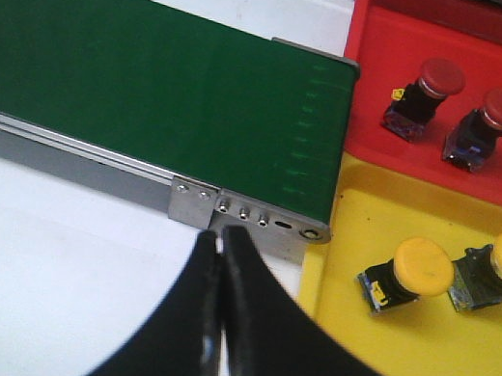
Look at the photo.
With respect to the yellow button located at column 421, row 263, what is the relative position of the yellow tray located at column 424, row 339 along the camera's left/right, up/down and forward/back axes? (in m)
0.023 m right, 0.068 m down, 0.050 m forward

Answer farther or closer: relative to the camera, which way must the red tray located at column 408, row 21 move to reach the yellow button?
closer

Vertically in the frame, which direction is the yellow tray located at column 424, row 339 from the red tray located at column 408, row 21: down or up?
down

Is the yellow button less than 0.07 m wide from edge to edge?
yes

